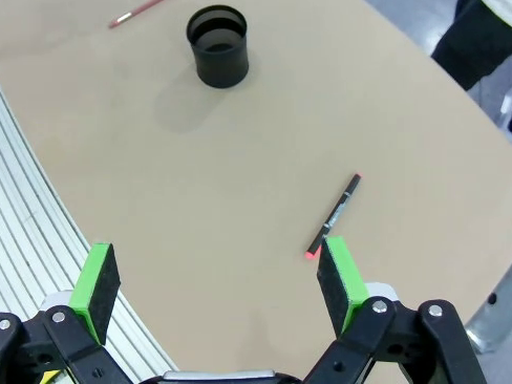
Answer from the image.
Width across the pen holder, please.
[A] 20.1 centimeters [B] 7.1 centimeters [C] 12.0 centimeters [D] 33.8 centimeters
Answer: B
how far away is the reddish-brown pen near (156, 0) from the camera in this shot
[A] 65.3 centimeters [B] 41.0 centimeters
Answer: A
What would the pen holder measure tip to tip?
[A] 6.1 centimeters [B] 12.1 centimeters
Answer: B
